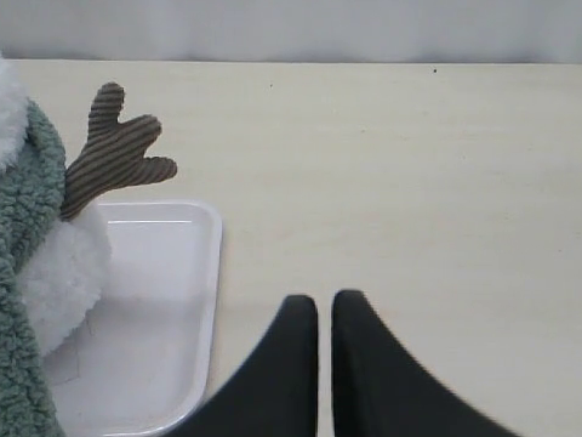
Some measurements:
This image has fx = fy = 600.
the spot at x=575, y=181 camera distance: 493 mm
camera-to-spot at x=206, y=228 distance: 434 mm
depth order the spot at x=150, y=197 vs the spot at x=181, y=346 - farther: The spot at x=150, y=197
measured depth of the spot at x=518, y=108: 600 mm
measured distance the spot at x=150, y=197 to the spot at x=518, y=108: 376 mm
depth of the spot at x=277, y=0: 653 mm
